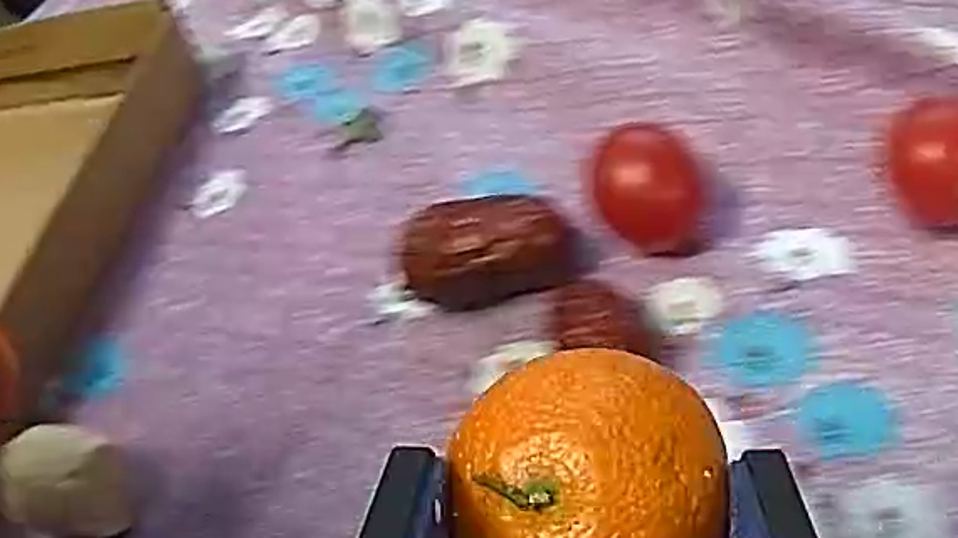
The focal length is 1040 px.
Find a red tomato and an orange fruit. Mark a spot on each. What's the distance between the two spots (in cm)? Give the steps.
Red tomato: at (641, 172), depth ≈ 24.1 cm
Orange fruit: at (585, 461), depth ≈ 11.3 cm
Offset across the image ≈ 3.9 cm
Depth offset = 24.1 - 11.3 = 12.8 cm
Total distance = sqrt(offset across the image^2 + depth offset^2) = sqrt(3.9^2 + 12.8^2) = 13.4 cm
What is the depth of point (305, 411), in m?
0.251
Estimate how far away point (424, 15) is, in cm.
34.4
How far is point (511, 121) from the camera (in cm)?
31.0
